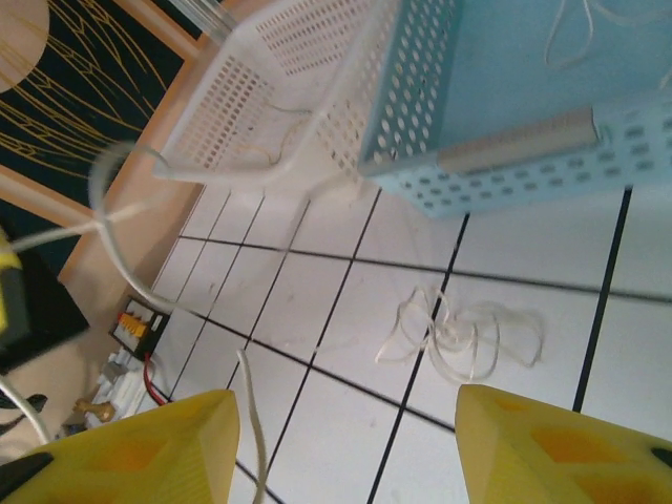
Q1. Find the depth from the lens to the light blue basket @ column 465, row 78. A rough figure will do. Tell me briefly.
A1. Its depth is about 0.37 meters.

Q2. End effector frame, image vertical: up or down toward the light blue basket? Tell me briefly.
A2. Shift up.

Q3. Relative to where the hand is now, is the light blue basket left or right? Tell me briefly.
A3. From what I can see, right.

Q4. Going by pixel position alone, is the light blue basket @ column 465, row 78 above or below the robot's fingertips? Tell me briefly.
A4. In the camera image, the light blue basket @ column 465, row 78 is above the robot's fingertips.

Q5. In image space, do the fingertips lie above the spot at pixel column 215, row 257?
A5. No.

